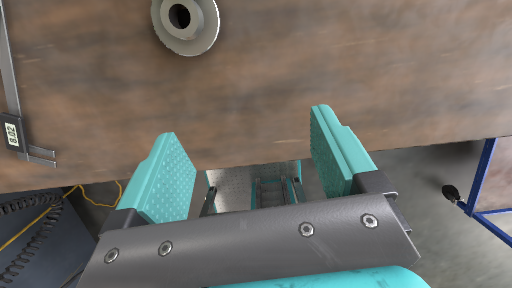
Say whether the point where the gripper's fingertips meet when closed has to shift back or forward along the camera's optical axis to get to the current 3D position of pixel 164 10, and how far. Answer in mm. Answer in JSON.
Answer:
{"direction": "forward", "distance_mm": 88}

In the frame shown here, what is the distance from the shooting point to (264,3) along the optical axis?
23.9 centimetres

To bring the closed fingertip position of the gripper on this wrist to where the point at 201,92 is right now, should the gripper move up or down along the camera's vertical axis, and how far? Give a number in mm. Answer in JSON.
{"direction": "up", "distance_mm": 70}

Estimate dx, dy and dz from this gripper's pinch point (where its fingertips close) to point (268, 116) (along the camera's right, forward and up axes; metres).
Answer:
(0.024, 0.165, 0.039)

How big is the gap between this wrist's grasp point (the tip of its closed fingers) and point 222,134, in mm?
183

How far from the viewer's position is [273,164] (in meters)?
1.15

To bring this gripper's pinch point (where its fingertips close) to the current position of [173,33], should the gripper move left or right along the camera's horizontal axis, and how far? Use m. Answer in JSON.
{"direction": "left", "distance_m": 0.086}

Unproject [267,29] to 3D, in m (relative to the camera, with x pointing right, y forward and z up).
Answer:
(0.014, 0.250, 0.140)

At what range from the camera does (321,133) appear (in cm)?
10.1

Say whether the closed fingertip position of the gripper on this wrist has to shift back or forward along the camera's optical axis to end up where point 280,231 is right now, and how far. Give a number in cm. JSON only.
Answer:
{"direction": "back", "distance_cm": 7.1}

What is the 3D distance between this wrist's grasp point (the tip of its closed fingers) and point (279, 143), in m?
0.19

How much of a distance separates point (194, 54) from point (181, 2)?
0.05 meters

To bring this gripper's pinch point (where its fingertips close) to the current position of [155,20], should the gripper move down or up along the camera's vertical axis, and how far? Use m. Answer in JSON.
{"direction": "up", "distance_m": 0.143}

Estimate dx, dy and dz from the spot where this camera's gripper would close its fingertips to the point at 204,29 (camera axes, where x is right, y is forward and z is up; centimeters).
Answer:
(-5.5, 11.1, 13.5)

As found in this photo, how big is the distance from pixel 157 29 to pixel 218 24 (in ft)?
0.24

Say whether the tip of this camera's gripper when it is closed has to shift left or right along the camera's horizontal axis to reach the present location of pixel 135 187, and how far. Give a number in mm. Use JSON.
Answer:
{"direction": "left", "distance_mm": 49}

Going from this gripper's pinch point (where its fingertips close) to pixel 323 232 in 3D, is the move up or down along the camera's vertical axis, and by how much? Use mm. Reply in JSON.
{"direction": "down", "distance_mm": 26}

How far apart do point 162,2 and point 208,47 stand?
0.06 metres

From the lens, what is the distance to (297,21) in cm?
24.7

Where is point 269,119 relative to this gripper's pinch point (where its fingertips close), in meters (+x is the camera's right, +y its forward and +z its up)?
(0.026, 0.167, 0.035)
